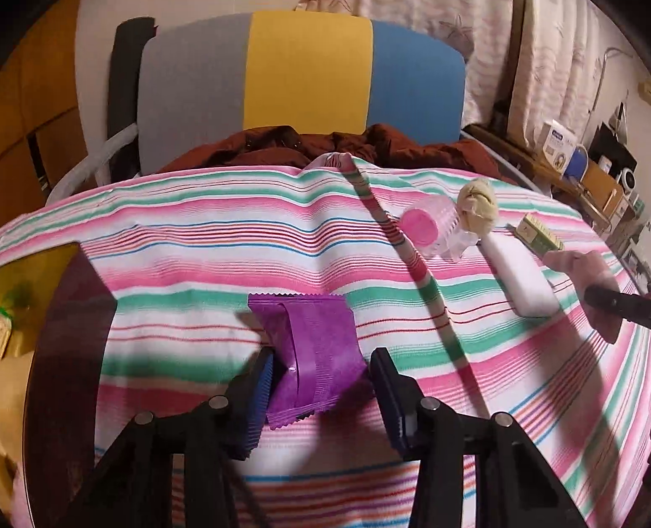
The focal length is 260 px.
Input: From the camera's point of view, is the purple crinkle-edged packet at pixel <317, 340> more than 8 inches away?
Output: No.
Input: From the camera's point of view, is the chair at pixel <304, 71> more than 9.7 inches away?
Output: Yes.
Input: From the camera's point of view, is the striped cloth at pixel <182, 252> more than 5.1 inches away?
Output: Yes.
